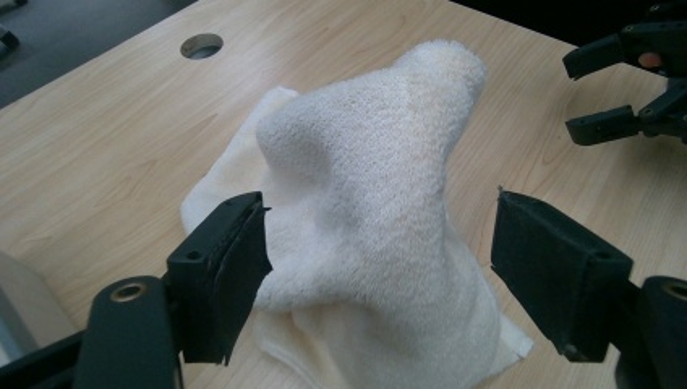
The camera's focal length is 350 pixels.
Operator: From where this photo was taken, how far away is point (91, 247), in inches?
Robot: 10.7 inches.
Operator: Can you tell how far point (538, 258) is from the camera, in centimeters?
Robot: 8.1 centimeters.
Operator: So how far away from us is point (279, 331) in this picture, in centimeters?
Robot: 22.9 centimeters.
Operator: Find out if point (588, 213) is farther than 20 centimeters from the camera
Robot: Yes.
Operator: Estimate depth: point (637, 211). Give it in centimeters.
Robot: 27.3 centimeters.
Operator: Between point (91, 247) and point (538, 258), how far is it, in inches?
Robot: 12.2 inches.
